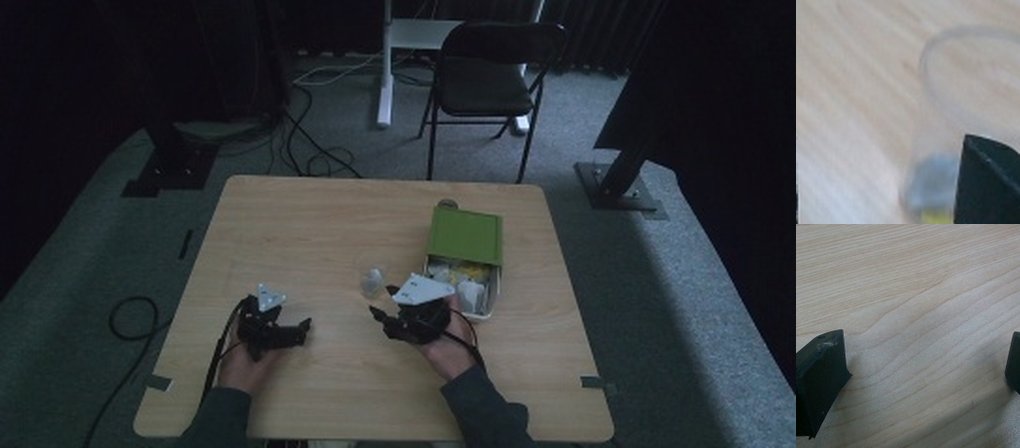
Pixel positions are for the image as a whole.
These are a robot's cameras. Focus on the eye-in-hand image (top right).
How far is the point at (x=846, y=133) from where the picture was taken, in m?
0.268 m
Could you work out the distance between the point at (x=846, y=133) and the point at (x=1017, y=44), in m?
0.121 m
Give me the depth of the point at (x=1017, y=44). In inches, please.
7.7 in
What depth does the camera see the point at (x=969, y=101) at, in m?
0.208 m
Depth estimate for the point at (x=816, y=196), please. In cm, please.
22.8 cm
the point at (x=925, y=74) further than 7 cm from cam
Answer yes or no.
Yes
